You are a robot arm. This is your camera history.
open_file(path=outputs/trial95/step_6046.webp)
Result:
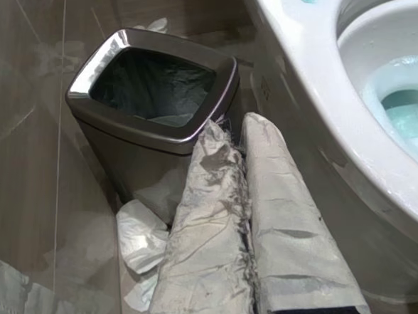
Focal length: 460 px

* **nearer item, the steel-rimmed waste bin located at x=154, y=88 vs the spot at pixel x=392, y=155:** The spot at pixel x=392, y=155
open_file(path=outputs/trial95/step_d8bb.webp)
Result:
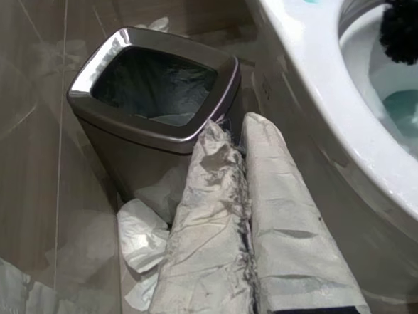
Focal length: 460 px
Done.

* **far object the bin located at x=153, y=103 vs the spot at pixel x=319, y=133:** The bin located at x=153, y=103
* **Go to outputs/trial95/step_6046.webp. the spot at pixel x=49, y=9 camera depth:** 71.7 centimetres
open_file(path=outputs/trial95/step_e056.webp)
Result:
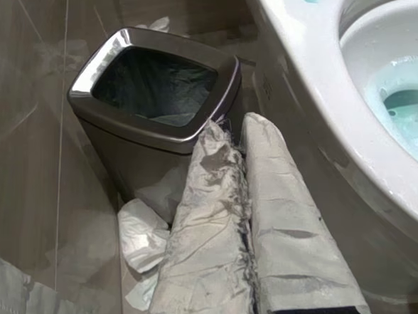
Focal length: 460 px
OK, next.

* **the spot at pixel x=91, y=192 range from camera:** 70.1 centimetres
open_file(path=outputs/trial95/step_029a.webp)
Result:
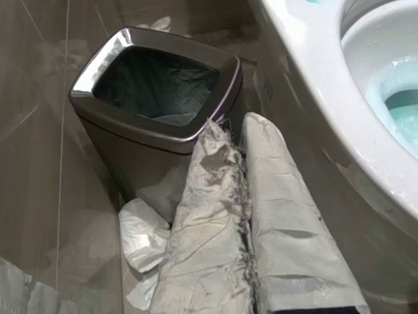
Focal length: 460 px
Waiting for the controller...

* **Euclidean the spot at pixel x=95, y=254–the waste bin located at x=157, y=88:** 27.9 centimetres
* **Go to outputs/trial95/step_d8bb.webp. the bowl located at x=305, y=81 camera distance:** 46.9 centimetres
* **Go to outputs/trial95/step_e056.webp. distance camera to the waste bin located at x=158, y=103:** 77.0 centimetres
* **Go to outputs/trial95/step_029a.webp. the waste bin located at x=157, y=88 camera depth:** 75.4 centimetres
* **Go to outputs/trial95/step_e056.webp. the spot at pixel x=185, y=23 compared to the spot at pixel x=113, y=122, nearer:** The spot at pixel x=113, y=122
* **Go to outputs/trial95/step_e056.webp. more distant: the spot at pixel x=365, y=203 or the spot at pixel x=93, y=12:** The spot at pixel x=93, y=12
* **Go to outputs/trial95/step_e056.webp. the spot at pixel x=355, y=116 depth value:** 43.6 centimetres
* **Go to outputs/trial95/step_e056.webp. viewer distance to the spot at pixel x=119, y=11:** 106.5 centimetres
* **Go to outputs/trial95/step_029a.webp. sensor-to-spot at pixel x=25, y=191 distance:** 45.2 centimetres
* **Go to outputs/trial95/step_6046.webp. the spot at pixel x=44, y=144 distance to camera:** 55.0 centimetres
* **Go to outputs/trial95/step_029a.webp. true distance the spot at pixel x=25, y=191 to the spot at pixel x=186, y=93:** 35.1 centimetres
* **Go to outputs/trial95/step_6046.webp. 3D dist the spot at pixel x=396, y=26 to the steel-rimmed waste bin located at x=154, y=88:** 36.4 centimetres
